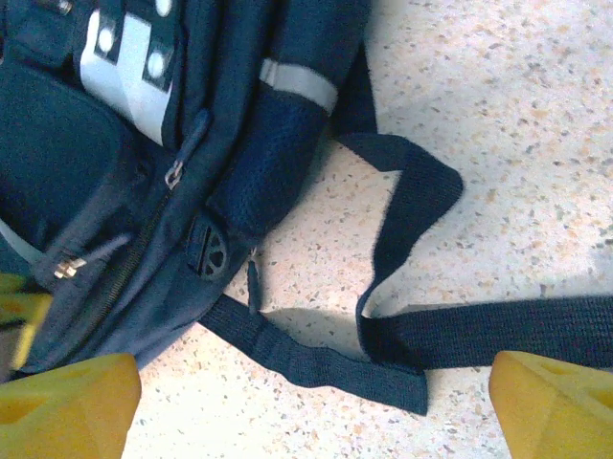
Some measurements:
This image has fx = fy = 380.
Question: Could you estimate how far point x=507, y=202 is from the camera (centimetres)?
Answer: It's roughly 15.4 cm from the lens.

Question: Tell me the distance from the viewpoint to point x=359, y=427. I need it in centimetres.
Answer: I'd estimate 17.2 cm.

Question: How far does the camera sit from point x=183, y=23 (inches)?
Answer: Roughly 7.4 in from the viewpoint.

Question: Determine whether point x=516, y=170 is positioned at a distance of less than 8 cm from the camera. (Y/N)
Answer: N

